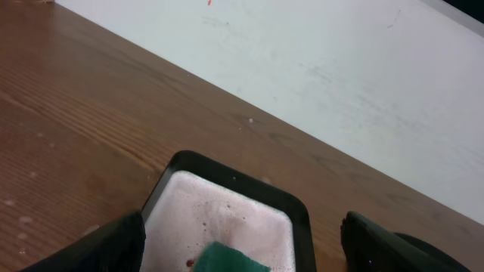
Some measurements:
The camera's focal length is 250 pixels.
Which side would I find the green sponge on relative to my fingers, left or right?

Left.

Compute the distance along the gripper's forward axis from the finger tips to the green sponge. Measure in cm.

8.2 cm.

